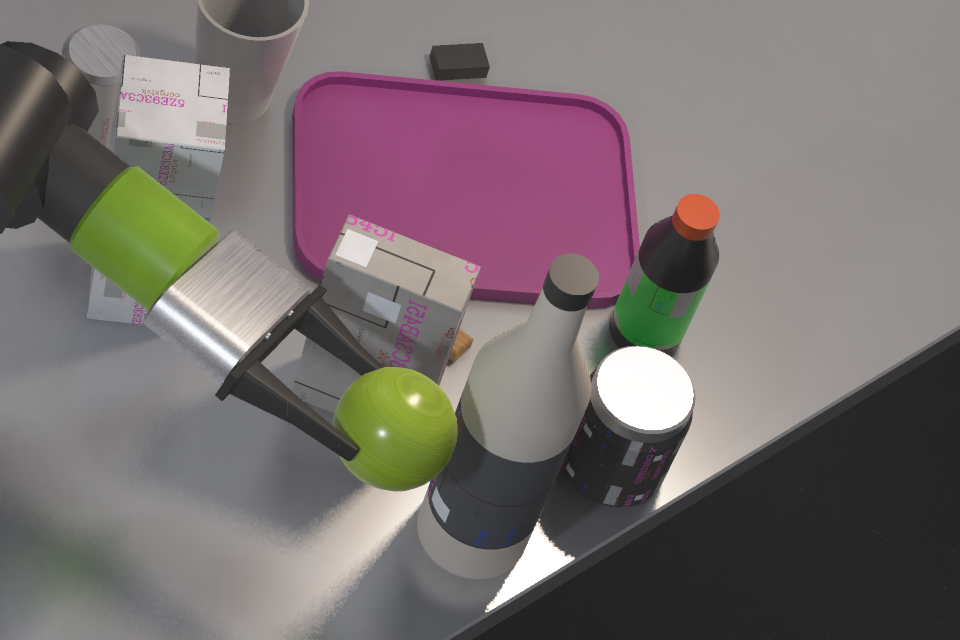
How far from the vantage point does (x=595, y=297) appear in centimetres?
201.8

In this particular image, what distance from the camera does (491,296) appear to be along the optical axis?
2011 mm

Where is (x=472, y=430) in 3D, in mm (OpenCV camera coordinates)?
(-5, 69, 1760)

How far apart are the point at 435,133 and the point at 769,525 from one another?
0.838 m

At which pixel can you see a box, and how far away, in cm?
(387, 308), 182.1 cm

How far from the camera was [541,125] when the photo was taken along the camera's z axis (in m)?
2.110

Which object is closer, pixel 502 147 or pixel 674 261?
pixel 674 261

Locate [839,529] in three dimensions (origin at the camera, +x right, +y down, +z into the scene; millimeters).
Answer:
(356, 208, 2795)

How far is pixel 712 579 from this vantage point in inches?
107.57

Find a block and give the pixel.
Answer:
[459,61]

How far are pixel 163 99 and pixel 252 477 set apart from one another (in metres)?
0.268

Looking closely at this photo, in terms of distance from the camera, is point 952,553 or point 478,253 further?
point 952,553

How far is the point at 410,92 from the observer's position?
2103mm

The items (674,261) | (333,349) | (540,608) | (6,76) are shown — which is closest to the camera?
(6,76)

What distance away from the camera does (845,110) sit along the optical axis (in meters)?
2.185

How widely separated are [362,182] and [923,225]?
16.98 inches

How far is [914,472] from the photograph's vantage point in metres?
2.853

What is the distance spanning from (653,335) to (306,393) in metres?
0.251

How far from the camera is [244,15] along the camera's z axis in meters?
2.046
